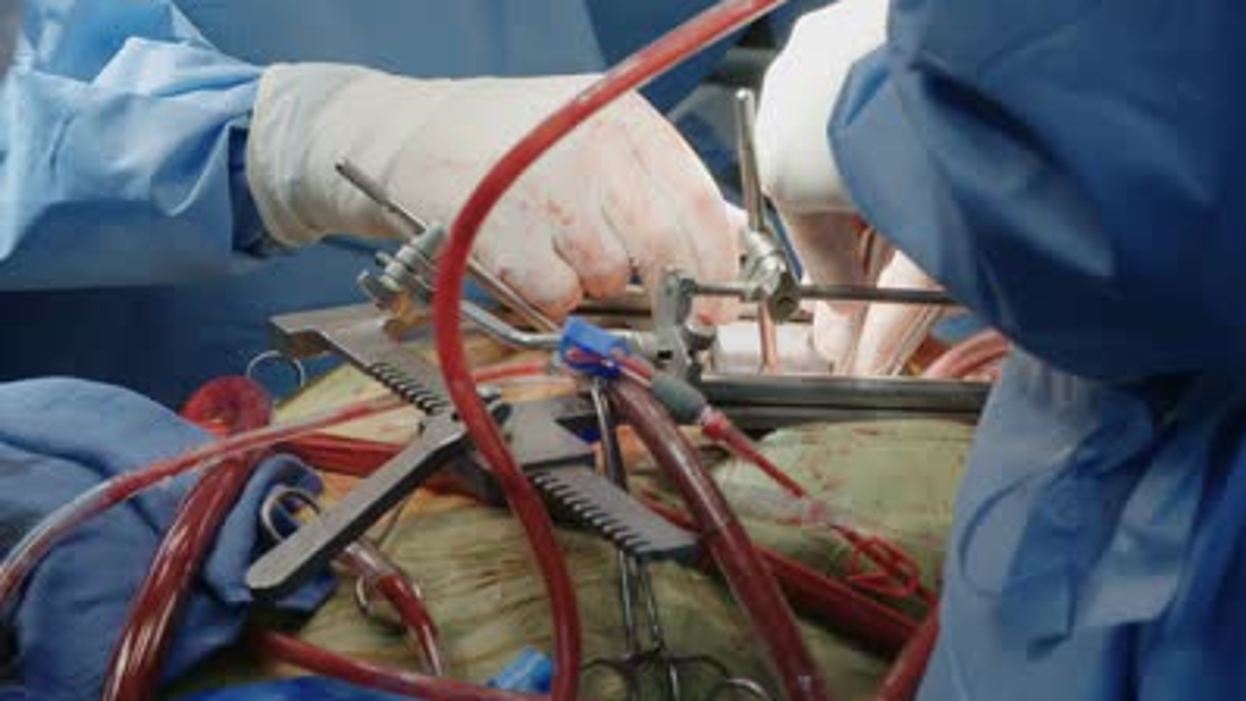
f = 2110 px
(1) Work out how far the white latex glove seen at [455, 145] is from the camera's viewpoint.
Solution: about 773 millimeters
